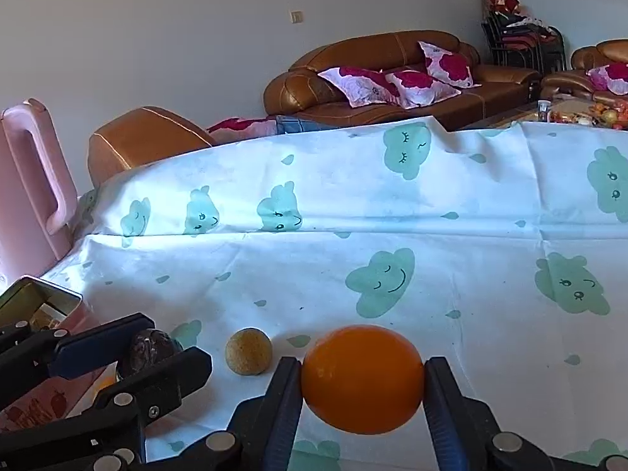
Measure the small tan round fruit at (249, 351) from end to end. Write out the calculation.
Actual size ≈ 2.6 cm
Edge pixels: (249, 328), (249, 376)
Apparent size = 376 - 328 = 48 px
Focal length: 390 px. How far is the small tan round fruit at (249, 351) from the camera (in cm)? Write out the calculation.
Distance = focal length * actual size / apparent size = 390 * 2.6 / 48 = 21.1 cm
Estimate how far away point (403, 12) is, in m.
2.807
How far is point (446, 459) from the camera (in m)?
0.083
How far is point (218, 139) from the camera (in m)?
1.231
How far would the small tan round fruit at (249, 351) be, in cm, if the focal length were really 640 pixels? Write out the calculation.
Distance = focal length * actual size / apparent size = 640 * 2.6 / 48 = 34.7 cm
